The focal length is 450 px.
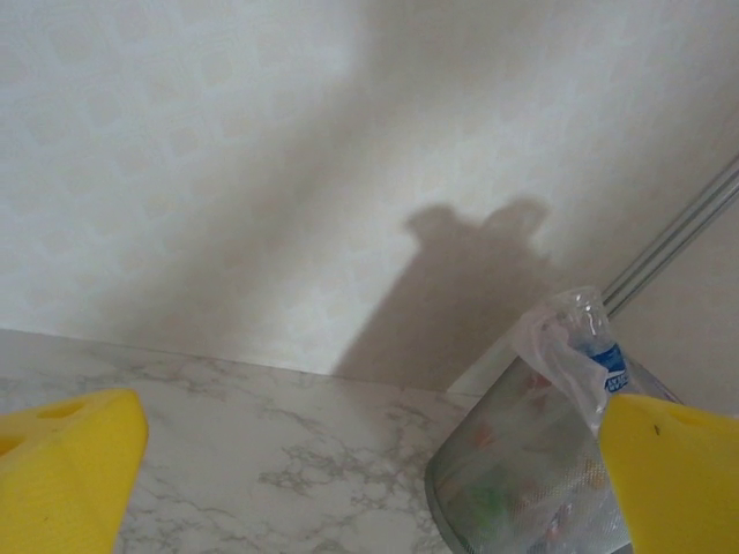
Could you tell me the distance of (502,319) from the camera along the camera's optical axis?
2.496 ft

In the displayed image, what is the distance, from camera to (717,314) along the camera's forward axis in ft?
2.313

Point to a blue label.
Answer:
(612, 361)

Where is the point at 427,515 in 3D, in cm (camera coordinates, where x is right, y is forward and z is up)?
(7.7, 57.8, -30.9)

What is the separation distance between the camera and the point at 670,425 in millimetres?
76

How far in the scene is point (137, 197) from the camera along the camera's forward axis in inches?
16.38

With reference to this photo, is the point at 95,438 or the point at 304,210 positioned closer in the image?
the point at 95,438

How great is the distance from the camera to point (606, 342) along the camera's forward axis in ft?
1.696

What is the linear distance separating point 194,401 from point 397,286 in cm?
29.0

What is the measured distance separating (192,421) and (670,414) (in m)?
0.499

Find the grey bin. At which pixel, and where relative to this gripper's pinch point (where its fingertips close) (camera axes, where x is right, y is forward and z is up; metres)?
(520, 485), offset (0.169, 0.405, -0.205)

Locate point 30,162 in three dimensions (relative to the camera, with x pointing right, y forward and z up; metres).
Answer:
(-0.276, 0.366, 0.093)

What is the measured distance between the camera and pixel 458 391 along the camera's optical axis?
0.871 m

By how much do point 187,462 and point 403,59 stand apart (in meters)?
0.445

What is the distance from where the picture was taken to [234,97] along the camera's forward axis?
1.270 feet

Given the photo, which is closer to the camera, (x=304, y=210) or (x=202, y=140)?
(x=202, y=140)

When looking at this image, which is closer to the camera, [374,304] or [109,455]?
[109,455]

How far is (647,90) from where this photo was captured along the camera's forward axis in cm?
54.3

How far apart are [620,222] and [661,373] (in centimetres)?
26.8
